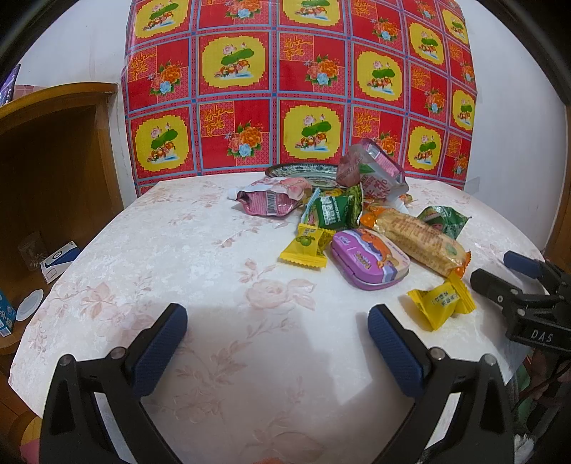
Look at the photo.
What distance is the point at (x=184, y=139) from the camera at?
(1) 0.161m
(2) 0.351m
2

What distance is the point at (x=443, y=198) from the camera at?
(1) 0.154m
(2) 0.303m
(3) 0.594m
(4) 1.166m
2

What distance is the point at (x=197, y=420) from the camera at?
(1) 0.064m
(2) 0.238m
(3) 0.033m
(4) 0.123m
1

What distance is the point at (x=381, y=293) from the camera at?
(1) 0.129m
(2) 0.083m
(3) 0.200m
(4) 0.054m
1

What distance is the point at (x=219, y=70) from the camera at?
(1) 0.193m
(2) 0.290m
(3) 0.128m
2

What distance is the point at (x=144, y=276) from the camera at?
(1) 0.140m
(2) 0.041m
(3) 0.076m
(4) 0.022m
1

